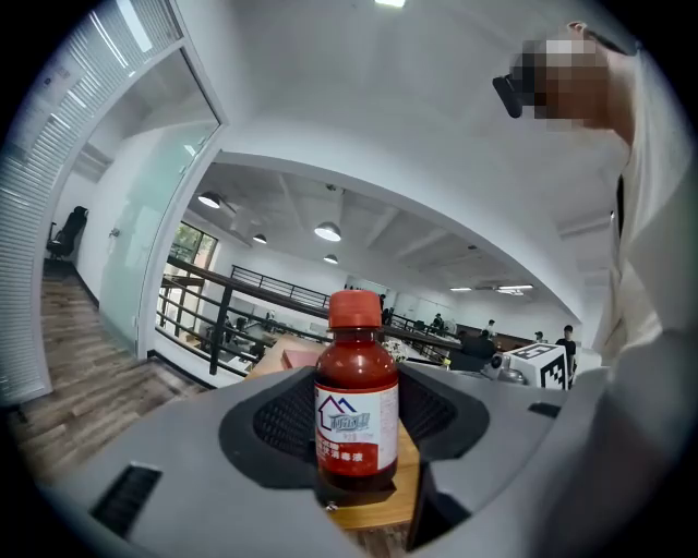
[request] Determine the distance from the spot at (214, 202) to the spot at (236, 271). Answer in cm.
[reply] 426.2 cm.
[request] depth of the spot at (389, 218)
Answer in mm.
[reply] 4248 mm.
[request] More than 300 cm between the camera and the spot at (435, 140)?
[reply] No.
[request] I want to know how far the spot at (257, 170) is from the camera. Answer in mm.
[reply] 3235 mm.
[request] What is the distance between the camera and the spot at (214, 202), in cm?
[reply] 279.5 cm.
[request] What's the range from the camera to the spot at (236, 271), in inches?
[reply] 248.3 in.
